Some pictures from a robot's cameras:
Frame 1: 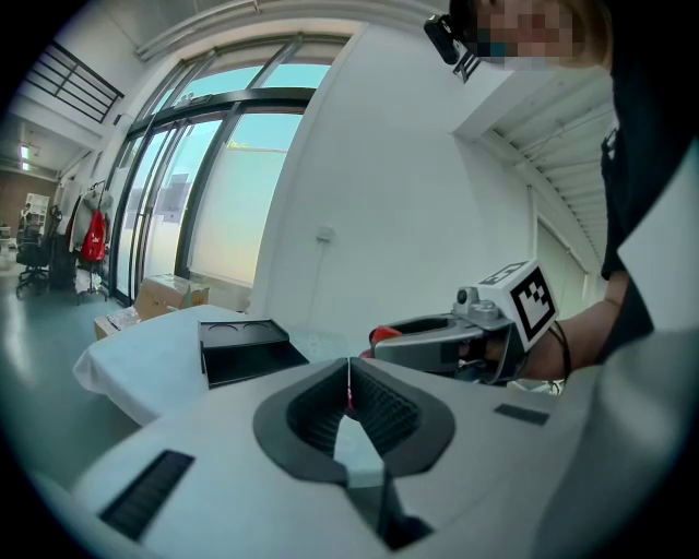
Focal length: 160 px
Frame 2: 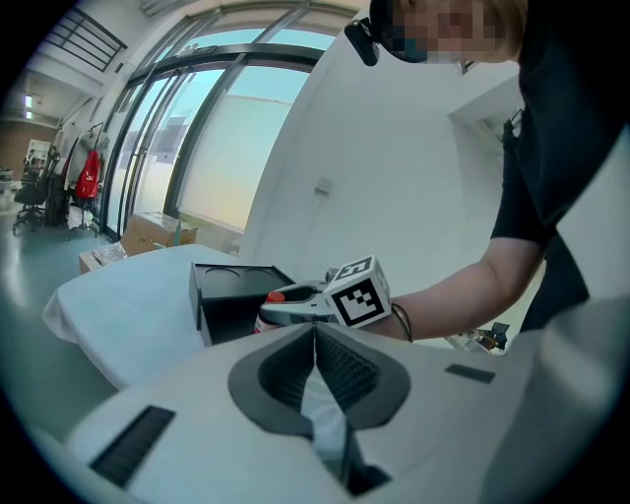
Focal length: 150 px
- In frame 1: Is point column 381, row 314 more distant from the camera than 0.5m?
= yes
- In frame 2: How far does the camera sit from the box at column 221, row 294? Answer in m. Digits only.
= 0.250
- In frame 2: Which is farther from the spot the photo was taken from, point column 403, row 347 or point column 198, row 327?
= point column 198, row 327
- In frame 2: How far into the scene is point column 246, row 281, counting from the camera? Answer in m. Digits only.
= 0.340
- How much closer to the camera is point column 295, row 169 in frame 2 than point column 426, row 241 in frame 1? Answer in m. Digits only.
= 0.203
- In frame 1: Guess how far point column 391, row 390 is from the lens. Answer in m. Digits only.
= 0.065
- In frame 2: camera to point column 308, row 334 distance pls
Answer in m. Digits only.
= 0.096
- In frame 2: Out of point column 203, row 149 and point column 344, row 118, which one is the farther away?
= point column 203, row 149
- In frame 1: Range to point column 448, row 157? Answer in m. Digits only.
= 1.010
